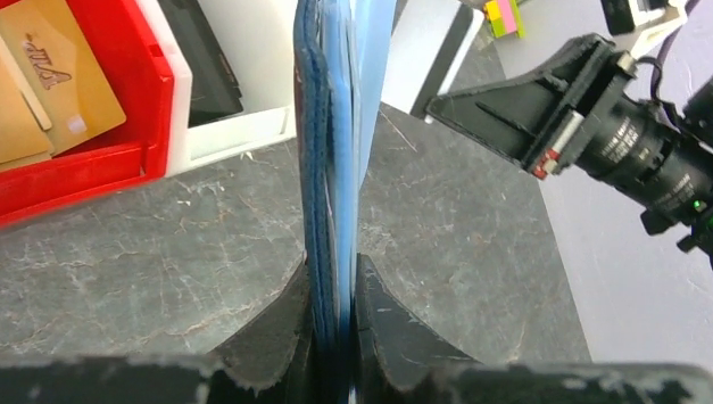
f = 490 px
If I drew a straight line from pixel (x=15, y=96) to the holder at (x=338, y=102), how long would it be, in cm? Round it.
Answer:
Roughly 25 cm.
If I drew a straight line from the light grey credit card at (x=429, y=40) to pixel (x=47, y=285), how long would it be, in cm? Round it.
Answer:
Roughly 29 cm.
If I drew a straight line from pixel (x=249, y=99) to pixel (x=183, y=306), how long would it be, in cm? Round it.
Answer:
Roughly 17 cm.
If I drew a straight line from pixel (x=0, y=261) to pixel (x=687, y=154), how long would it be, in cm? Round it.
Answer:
Roughly 42 cm.
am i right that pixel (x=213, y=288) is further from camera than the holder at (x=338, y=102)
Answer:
Yes.
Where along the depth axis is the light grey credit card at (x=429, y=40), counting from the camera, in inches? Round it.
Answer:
Roughly 14 in.
